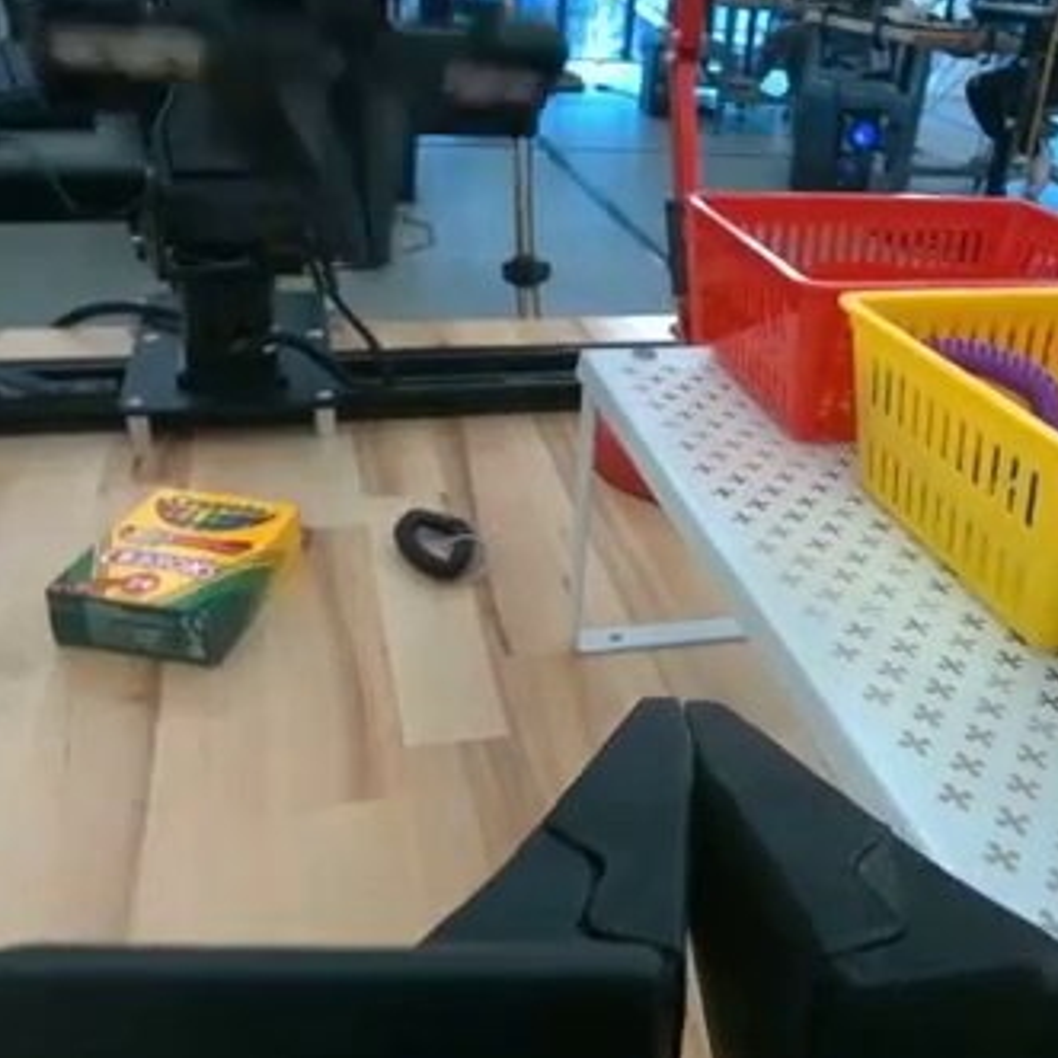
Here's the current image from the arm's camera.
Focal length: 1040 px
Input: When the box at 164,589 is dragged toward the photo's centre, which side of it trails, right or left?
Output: left
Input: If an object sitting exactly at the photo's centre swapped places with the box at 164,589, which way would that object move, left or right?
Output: left
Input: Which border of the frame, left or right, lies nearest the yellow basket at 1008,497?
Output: right
